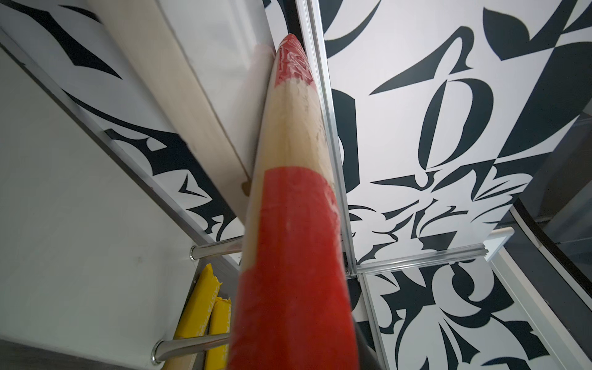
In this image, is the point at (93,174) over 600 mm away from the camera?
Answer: No.
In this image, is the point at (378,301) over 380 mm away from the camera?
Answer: Yes.
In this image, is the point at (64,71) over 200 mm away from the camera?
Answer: Yes.
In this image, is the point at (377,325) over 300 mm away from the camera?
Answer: Yes.
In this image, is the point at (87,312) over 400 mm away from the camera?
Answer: No.
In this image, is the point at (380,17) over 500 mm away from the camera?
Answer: No.
